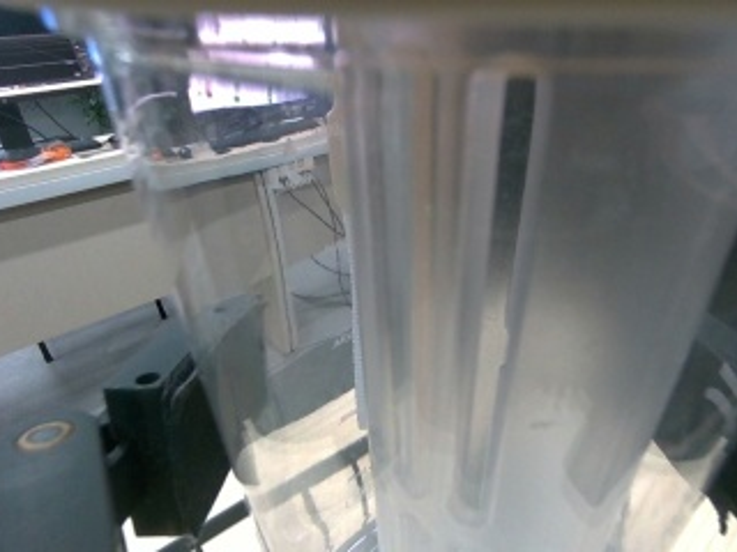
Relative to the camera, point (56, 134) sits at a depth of 162 centimetres.
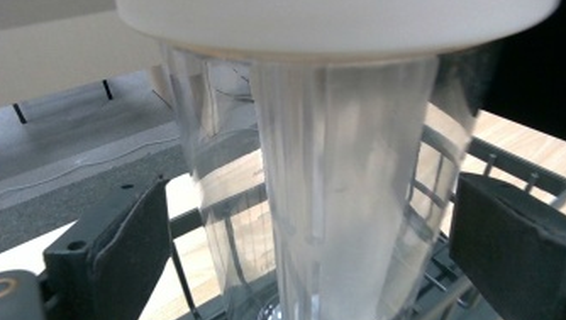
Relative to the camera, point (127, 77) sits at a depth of 208 centimetres.
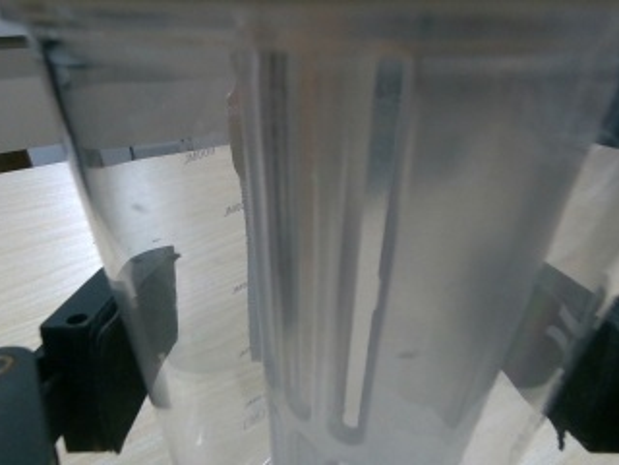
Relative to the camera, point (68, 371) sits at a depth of 7 centimetres.
